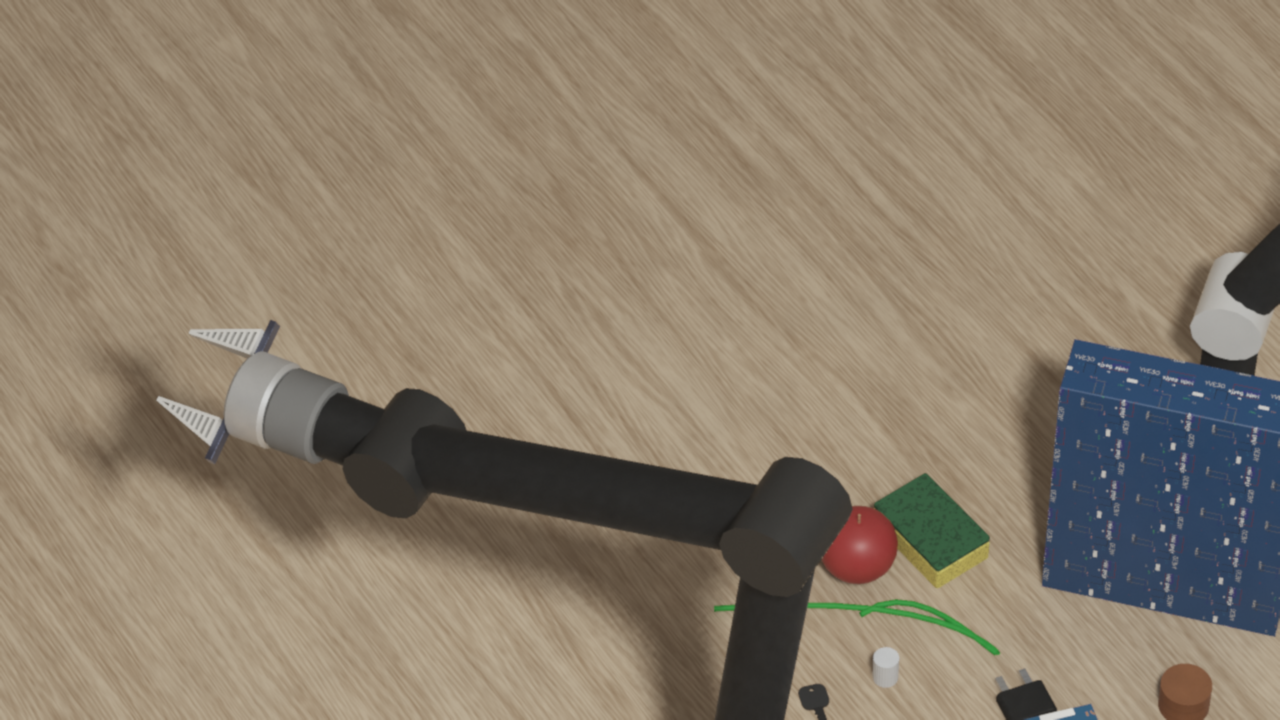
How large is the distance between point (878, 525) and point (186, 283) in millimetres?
725

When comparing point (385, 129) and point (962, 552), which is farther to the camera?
point (385, 129)

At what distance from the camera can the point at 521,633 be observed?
354.6cm

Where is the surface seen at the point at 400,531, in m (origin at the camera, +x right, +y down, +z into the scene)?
(-0.213, 0.153, 3.622)

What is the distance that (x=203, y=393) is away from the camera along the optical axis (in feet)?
12.240

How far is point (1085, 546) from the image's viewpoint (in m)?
3.508

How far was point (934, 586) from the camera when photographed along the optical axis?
3567 millimetres

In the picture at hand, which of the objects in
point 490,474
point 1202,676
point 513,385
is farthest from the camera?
point 513,385

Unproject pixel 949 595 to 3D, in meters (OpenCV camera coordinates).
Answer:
(0.271, 0.206, 3.564)

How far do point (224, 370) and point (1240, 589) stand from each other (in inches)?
37.52

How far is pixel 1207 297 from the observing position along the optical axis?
11.612 feet

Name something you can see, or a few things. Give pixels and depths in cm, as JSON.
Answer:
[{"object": "key", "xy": [814, 699], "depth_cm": 349.1}, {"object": "cap", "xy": [885, 667], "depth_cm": 348.0}]

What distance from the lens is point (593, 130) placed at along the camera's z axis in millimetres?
3937

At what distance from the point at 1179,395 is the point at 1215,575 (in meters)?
0.211

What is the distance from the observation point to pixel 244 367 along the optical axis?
322.7 cm

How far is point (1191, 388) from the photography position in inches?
132.18

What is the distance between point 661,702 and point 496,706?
0.142 m

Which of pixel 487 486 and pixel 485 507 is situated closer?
pixel 487 486
